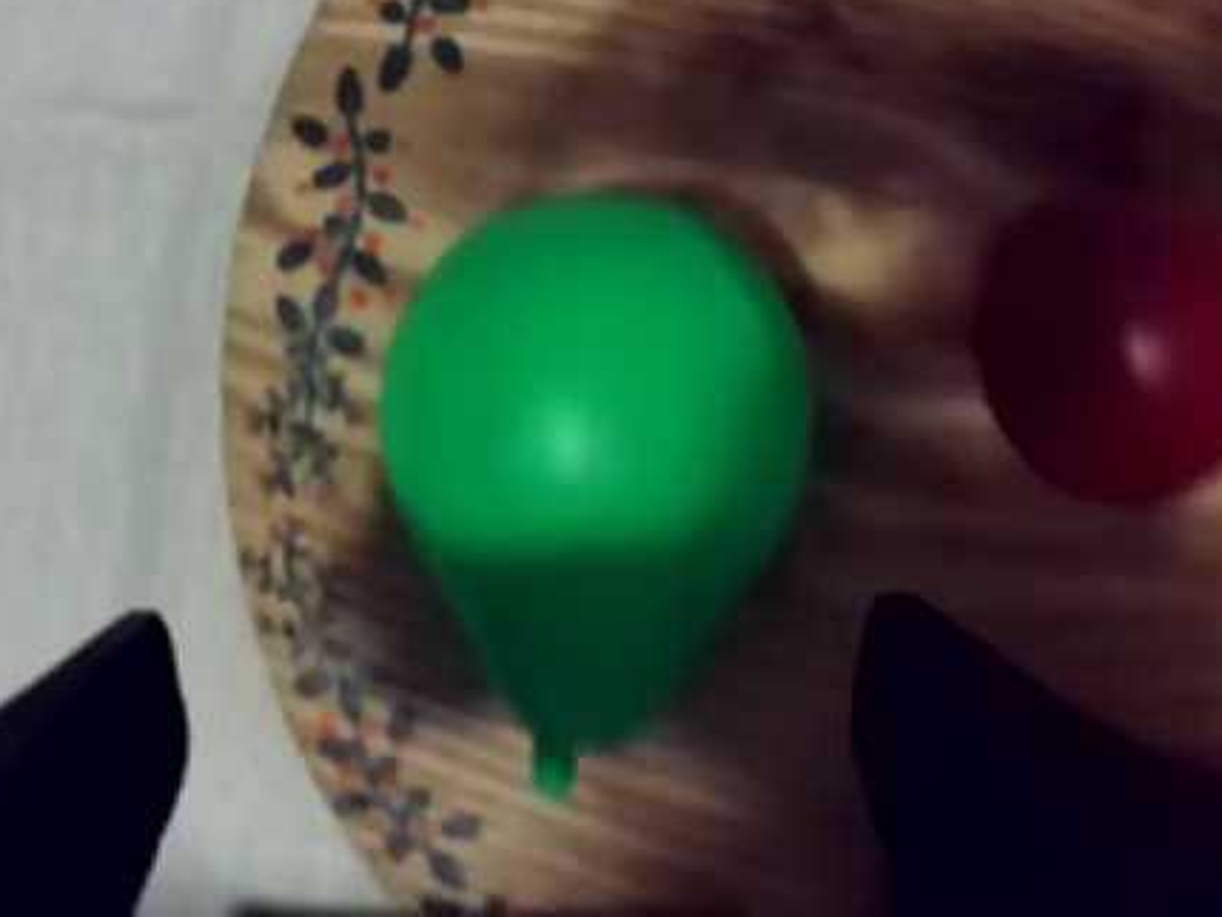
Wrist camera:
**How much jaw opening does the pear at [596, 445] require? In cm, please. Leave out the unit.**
5.8

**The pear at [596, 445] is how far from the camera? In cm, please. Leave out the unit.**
13.5

